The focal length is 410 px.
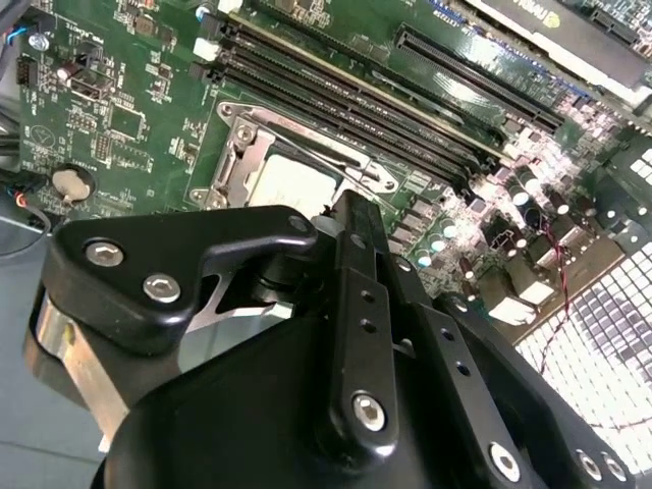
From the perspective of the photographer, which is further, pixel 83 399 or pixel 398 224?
pixel 398 224

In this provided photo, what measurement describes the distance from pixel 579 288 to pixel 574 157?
0.236 feet

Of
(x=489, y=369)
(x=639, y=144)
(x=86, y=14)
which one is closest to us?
(x=489, y=369)

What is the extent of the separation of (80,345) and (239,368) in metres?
0.028

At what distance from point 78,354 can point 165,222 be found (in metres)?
0.031

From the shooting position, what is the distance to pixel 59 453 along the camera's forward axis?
0.559ft

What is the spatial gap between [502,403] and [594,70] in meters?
0.099

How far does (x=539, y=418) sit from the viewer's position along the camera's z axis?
0.085 meters

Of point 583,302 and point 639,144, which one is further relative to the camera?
point 583,302

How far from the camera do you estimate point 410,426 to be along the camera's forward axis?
7.2 cm

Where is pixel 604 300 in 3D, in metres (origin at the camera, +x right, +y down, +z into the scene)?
(0.145, 0.030, 0.207)

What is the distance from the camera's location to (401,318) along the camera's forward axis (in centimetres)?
10.1

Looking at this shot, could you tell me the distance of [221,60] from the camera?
17.2 cm

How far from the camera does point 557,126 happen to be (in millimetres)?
190

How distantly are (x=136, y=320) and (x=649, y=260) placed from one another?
0.744 feet

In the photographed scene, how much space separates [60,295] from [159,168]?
16.7 cm

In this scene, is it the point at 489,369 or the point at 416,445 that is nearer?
the point at 416,445

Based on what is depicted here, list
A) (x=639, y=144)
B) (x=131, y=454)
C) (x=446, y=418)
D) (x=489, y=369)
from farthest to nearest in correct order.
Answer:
(x=639, y=144), (x=489, y=369), (x=446, y=418), (x=131, y=454)

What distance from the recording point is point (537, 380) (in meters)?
0.094

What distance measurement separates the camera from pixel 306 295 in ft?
0.353

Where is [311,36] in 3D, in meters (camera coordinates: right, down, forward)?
(-0.006, -0.089, 0.173)

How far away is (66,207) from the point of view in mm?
241

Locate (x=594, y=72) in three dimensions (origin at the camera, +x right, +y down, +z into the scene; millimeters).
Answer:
(80, -50, 118)
